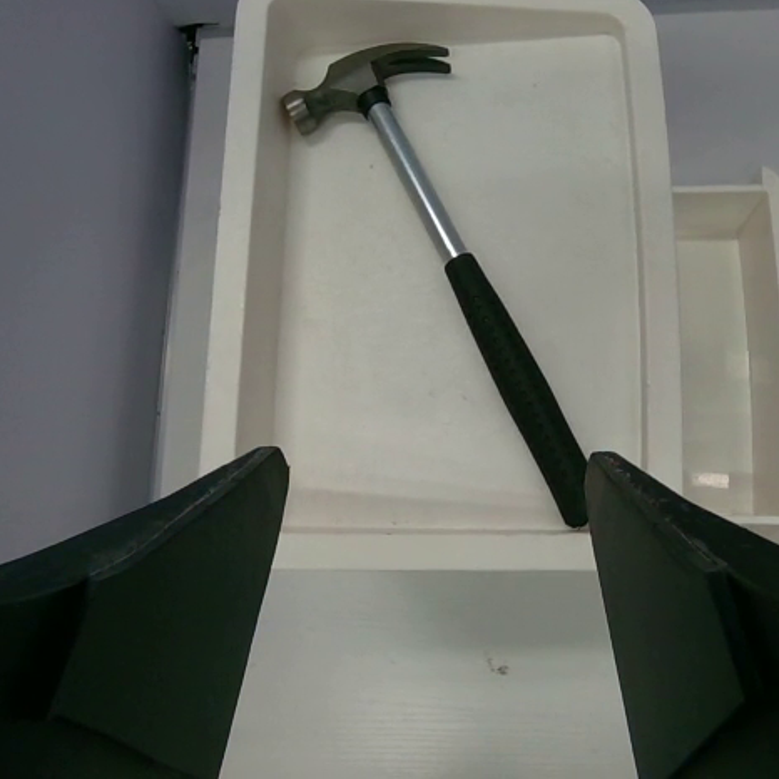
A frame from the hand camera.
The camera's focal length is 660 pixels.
**Question:** Left of the end effector or right of it, where's the hammer at (355, 84)? Reply in plain English.
**Answer:** Should be left.

**Question:** What advance is still needed to bring the fingertips level with the hammer at (355, 84)? Reply in plain English.
**Answer:** Estimated 22.2 centimetres.

